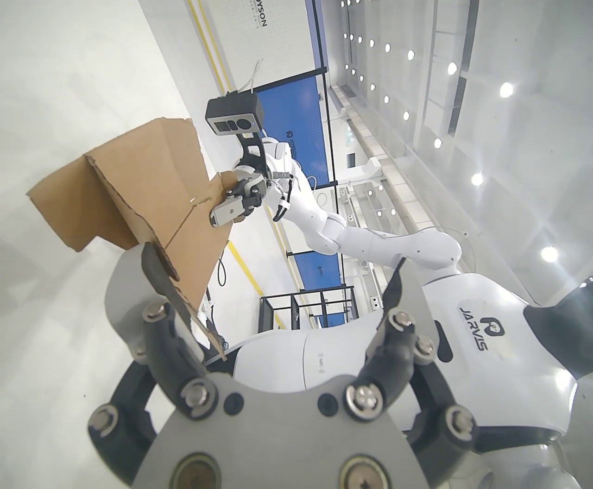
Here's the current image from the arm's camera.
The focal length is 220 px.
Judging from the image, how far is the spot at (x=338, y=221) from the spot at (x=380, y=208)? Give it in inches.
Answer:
Estimated: 218.6 in.
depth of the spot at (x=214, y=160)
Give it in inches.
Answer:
About 80.5 in from the camera.
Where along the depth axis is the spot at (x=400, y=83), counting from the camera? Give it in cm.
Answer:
About 449.0 cm from the camera.
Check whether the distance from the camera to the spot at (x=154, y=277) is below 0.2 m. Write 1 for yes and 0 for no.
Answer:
1
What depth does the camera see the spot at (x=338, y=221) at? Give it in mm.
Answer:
Looks like 565 mm.
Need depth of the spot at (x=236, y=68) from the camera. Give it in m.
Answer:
Roughly 2.438 m.
